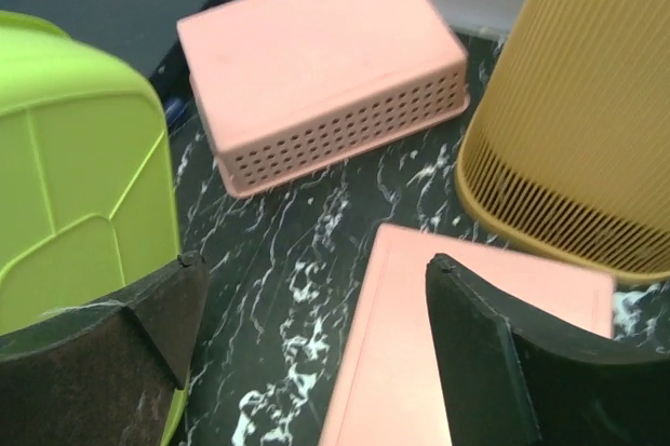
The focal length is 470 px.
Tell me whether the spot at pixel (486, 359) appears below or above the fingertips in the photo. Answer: below
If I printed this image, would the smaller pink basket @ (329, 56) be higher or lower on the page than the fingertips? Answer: higher
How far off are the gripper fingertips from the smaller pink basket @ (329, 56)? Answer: around 37.9 centimetres
